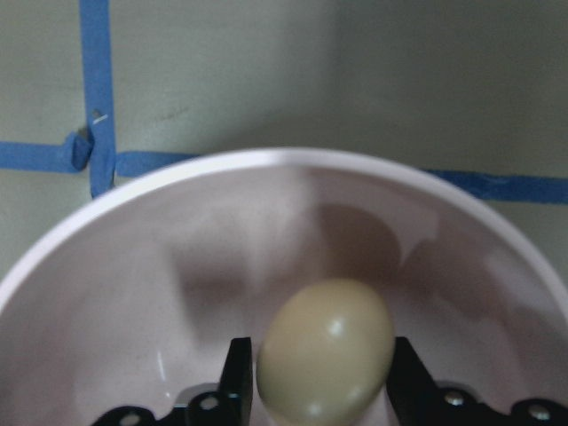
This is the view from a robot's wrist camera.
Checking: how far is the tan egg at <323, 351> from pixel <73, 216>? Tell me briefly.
10.3 cm
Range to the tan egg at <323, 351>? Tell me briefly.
Depth: 12.9 cm.
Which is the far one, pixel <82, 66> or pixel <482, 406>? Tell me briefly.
Pixel <82, 66>.
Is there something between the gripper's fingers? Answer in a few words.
Yes, there is.
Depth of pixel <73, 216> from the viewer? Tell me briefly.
Its depth is about 15.3 cm.
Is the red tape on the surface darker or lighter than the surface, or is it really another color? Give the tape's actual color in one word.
Blue
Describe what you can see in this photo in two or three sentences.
A smooth, pale tan egg-shaped object sits between two black gripper fingers, over a pale pinkish bowl. The bowl rests on a grayish surface marked with strips of blue tape.
